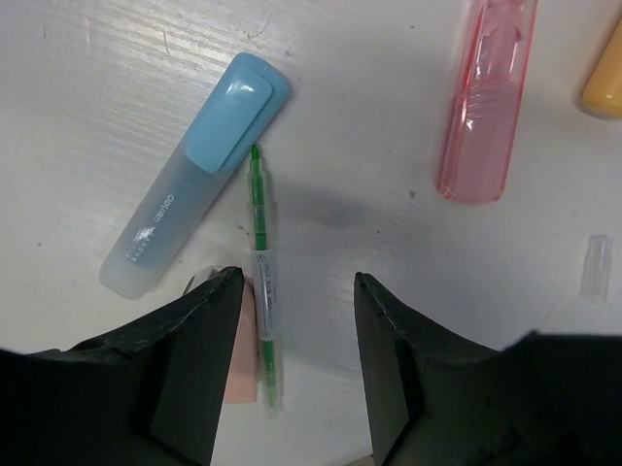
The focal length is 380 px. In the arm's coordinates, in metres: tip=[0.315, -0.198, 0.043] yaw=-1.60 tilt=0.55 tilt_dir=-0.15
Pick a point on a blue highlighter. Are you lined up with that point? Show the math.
Blue highlighter: at (195, 215)
Going straight down, the gripper lands at: (293, 251)
Gap right in the image ≈ -0.042 m
Gap up in the image ≈ 0.021 m
Image right, in the arm's axes = (cos(yaw), sin(yaw)) = (cos(-1.60), sin(-1.60)) = (-0.029, -1.000)
Image up, in the arm's axes = (-sin(yaw), cos(yaw)) = (1.000, -0.029)
Move = gap right · image right + gap up · image up = -0.042 · (-0.029, -1.000) + 0.021 · (1.000, -0.029) = (0.022, 0.041) m
Goal = tip + move = (0.315, -0.198) + (0.022, 0.041) = (0.337, -0.157) m
Distance to move = √(0.022² + 0.041²) = 0.047 m
Lined up (within 0.02 m)? 0.047 ≥ 0.02, so no
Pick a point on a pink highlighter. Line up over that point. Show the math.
Pink highlighter: at (483, 97)
Going straight down, the gripper lands at: (293, 251)
Gap right in the image ≈ 0.073 m
Gap up in the image ≈ 0.068 m
Image right, in the arm's axes = (cos(yaw), sin(yaw)) = (cos(-1.60), sin(-1.60)) = (-0.029, -1.000)
Image up, in the arm's axes = (-sin(yaw), cos(yaw)) = (1.000, -0.029)
Move = gap right · image right + gap up · image up = 0.073 · (-0.029, -1.000) + 0.068 · (1.000, -0.029) = (0.066, -0.075) m
Goal = tip + move = (0.315, -0.198) + (0.066, -0.075) = (0.381, -0.273) m
Distance to move = √(0.066² + (-0.075)²) = 0.100 m
Already lined up (within 0.02 m)? 0.100 ≥ 0.02, so no
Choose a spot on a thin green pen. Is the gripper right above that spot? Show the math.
Thin green pen: at (260, 282)
Going straight down, the gripper lands at: (293, 251)
Gap right in the image ≈ -0.016 m
Gap up in the image ≈ -0.013 m
Image right, in the arm's axes = (cos(yaw), sin(yaw)) = (cos(-1.60), sin(-1.60)) = (-0.029, -1.000)
Image up, in the arm's axes = (-sin(yaw), cos(yaw)) = (1.000, -0.029)
Move = gap right · image right + gap up · image up = -0.016 · (-0.029, -1.000) + (-0.013) · (1.000, -0.029) = (-0.013, 0.016) m
Goal = tip + move = (0.315, -0.198) + (-0.013, 0.016) = (0.302, -0.182) m
Distance to move = √((-0.013)² + 0.016²) = 0.021 m
Lined up (within 0.02 m)? 0.021 ≥ 0.02, so no
